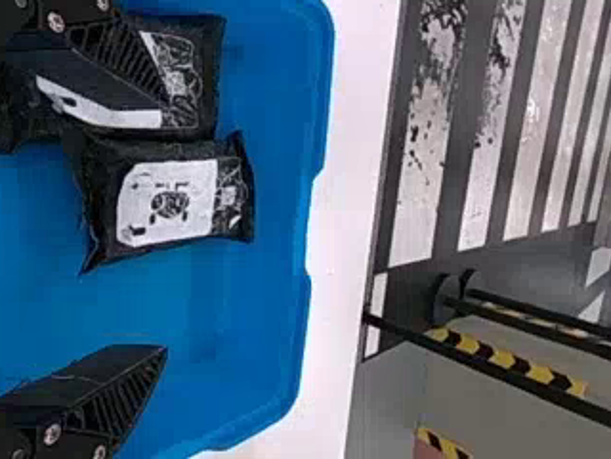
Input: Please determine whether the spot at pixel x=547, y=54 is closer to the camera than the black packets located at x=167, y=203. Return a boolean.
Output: False
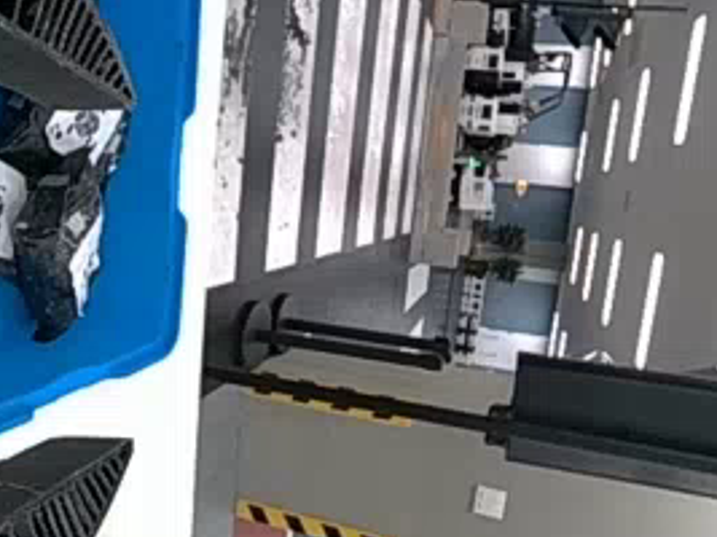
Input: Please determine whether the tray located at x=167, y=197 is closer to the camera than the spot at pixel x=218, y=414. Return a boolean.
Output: True
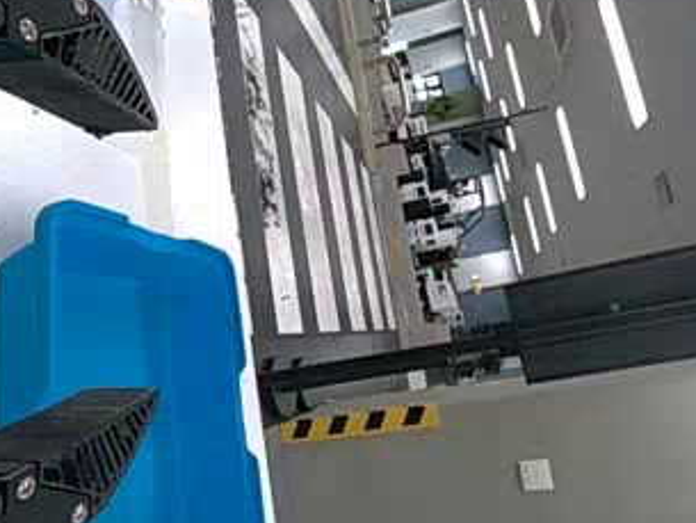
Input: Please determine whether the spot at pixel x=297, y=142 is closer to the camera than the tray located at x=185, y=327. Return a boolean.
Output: False
